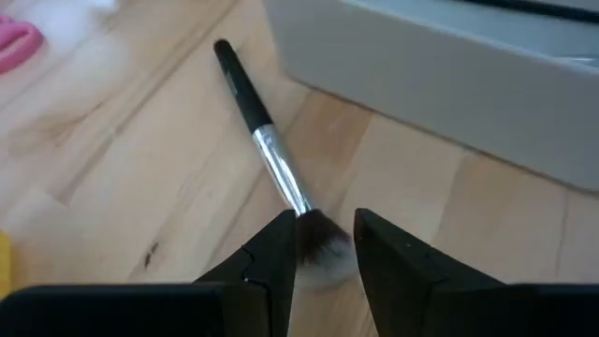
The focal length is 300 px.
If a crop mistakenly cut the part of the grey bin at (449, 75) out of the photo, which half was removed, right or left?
right

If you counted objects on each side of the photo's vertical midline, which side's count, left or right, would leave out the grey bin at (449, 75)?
left

